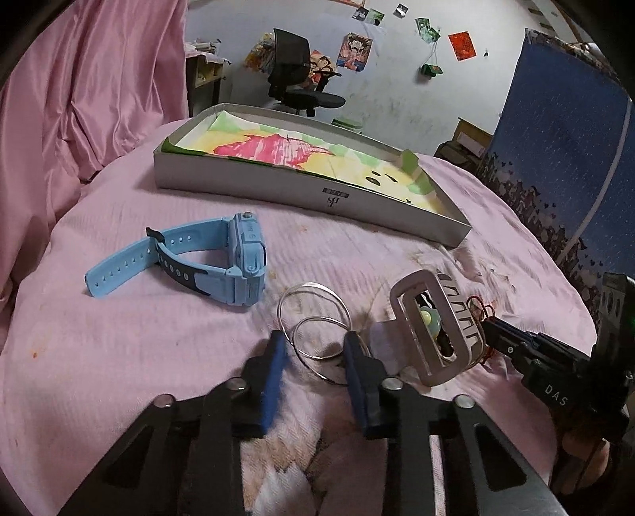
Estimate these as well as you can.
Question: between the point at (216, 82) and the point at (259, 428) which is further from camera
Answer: The point at (216, 82).

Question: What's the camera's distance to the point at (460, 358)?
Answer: Approx. 9.7cm.

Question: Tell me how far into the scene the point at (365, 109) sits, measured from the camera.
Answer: Approx. 181.7cm.

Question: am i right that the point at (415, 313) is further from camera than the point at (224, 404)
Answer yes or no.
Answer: Yes.

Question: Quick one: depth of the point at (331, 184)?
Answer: Approx. 19.3cm.

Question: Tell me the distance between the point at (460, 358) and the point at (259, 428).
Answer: Approx. 9.4cm.

